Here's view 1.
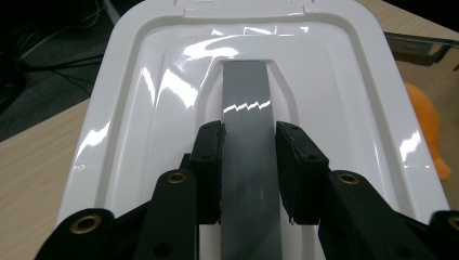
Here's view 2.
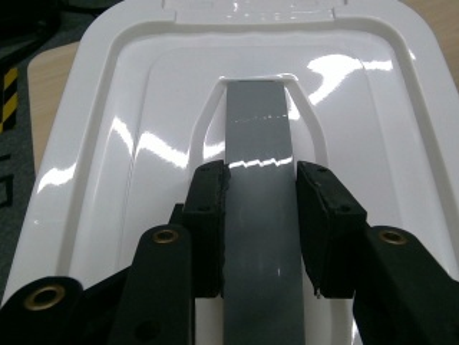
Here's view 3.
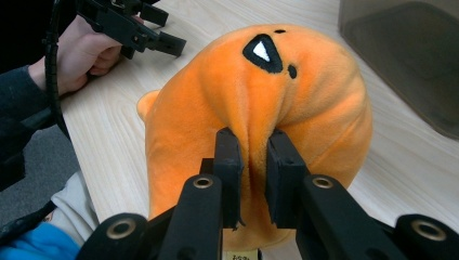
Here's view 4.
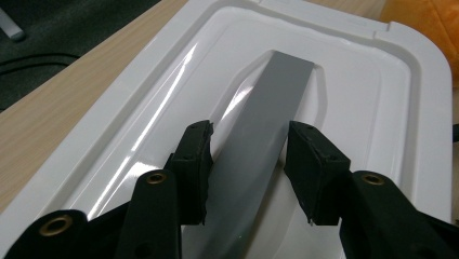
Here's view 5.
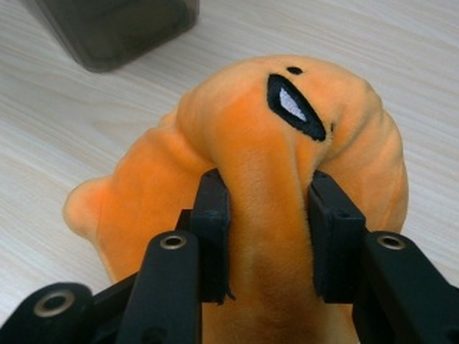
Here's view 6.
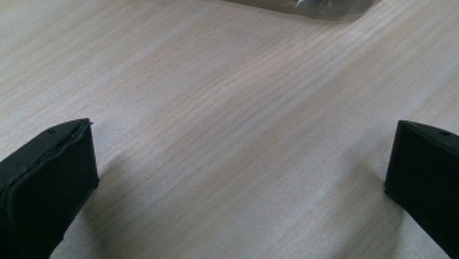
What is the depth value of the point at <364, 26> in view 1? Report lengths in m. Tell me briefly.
Maybe 0.149 m.
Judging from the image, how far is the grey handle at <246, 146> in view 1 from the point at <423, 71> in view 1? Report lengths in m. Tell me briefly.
approx 0.282 m
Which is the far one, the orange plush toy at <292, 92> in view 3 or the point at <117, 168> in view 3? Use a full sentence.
The point at <117, 168> in view 3 is the more distant one.
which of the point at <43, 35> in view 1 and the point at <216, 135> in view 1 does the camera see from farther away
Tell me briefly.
The point at <43, 35> in view 1 is farther.
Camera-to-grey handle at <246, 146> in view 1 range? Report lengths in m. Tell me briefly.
Depth: 0.098 m.
